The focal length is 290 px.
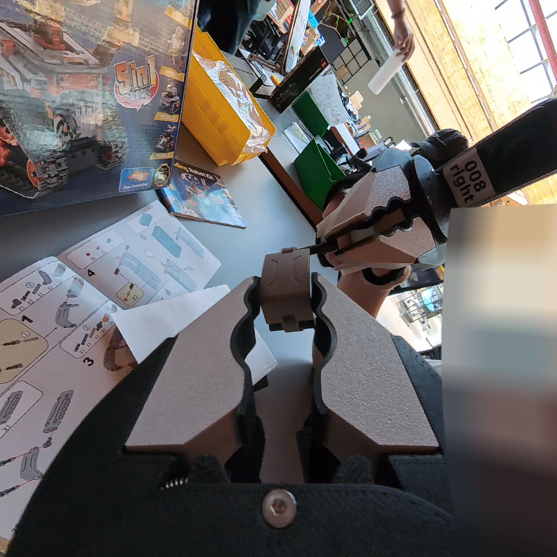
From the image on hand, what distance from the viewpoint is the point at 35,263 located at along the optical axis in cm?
24.8

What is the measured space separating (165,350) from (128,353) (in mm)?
207

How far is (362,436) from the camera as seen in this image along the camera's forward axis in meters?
0.061

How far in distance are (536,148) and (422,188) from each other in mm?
70

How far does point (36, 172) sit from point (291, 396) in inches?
15.01

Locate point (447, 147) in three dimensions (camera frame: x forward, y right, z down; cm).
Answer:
(107.8, 61.4, -46.4)

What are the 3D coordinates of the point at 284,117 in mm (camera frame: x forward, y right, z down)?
(1374, 36, -706)

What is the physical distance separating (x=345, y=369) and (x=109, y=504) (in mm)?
60

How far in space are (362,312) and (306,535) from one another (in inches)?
2.87

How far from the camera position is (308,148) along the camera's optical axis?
3.445 feet

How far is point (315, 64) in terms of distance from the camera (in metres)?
1.229

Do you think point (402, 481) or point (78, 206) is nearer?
point (402, 481)

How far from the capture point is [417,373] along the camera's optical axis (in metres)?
0.077

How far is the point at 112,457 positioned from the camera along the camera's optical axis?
60mm

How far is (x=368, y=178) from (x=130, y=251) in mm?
276

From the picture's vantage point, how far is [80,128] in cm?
26.8

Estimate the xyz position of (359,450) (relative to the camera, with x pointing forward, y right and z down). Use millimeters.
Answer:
(61, 18, 39)

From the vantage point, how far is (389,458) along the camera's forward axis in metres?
0.058

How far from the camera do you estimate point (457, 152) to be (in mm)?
1084
